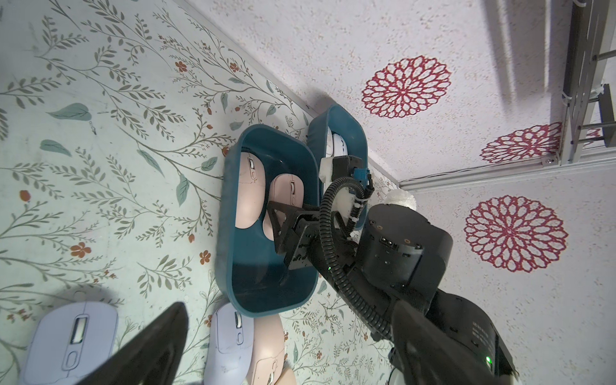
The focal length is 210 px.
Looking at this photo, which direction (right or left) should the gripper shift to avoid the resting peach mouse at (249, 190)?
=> Right
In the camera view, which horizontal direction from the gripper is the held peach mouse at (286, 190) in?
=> Left
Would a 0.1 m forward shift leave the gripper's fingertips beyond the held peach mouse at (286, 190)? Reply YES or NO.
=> NO
